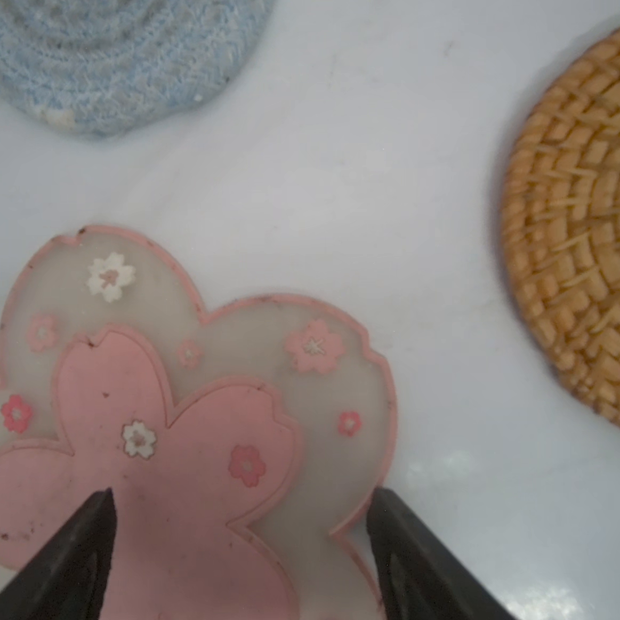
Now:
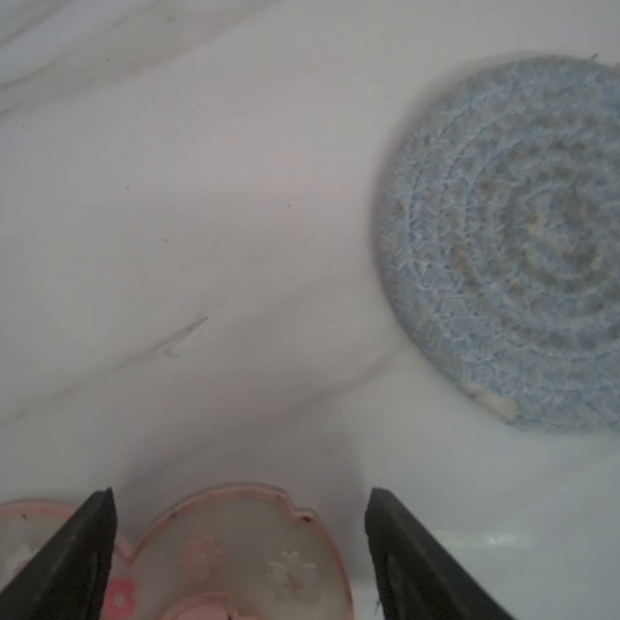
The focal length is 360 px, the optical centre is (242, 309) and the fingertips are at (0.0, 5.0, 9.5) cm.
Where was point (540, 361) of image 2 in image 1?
[87, 66]
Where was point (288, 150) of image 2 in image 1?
out of view
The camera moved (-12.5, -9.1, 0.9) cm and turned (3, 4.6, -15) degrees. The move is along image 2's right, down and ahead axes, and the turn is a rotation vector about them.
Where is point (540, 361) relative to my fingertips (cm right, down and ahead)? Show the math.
In image 1: (87, 66)
Lens distortion: small
With the camera's turn undone = (87, 66) rotated by (-3, -4.6, 15) degrees = (125, 51)
Parallax in x = 125 - 540 = -415 px
Pixels from centre = 125 - 242 = -117 px
Depth = (focal length * move right - pixels from centre * move ahead) / parallax = (360 * (-12.5) - (-117) * 0.9) / (-415) = (-4500 - (-105.3)) / (-415) = -4394.7 / (-415) = 10.6 cm
Right of the camera = (x - centre x) * depth / focal length = (540 - 242) * 10.6 / 360 = 8.8 cm
Down from the camera = (y - centre y) * depth / focal length = (361 - 309) * 10.6 / 360 = 1.5 cm
From the fingertips = (right, down, depth) - fingertips = (8.8, 1.5, 10.6) - (0.0, 5.0, 9.5) = (8.8, -3.5, 1.1) cm
Would the fingertips close on that exact spot? no
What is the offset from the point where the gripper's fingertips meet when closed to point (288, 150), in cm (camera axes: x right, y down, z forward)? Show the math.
In image 1: out of view, so can't triangulate
Depth by eye: about 11.2 cm
Right of the camera: about 1.4 cm
Down from the camera: about -4.6 cm
From the fingertips = (right, down, depth) - fingertips = (1.4, -4.6, 11.2) - (0.0, 5.0, 9.5) = (1.4, -9.6, 1.7) cm
Would the fingertips close on that exact spot? no
